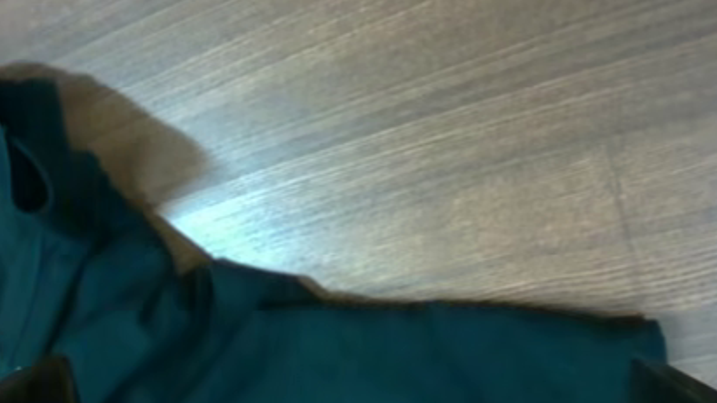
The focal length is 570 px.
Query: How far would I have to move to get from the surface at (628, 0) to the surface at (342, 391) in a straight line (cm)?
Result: about 29.4 centimetres
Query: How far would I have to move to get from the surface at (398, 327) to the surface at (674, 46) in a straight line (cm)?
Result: about 22.9 centimetres
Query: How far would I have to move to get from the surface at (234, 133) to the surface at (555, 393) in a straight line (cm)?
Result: about 26.3 centimetres
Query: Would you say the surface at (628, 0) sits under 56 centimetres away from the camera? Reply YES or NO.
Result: YES
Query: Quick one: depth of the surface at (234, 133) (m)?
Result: about 0.390 metres
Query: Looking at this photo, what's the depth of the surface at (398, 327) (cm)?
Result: about 36.1 centimetres
